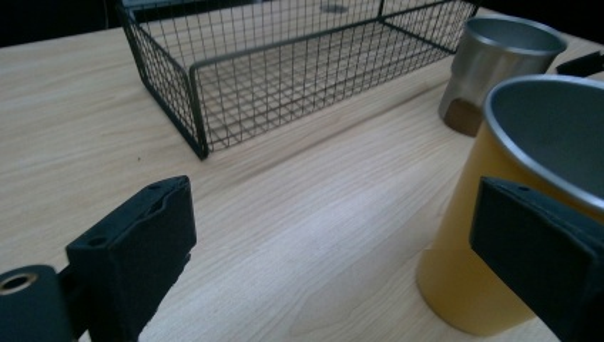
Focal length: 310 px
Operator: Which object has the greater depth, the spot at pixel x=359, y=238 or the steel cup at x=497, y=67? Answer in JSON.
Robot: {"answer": "steel cup at x=497, y=67"}
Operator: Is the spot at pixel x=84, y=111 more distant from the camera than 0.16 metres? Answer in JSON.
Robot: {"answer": true}
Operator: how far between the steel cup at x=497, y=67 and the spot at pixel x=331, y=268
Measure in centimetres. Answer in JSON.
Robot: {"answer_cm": 20.4}
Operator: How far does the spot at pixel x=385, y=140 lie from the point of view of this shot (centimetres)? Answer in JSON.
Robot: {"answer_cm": 28.1}
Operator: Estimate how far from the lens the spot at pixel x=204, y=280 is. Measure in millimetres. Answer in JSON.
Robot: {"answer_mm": 182}
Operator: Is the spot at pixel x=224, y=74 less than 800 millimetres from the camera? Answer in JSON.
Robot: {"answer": true}
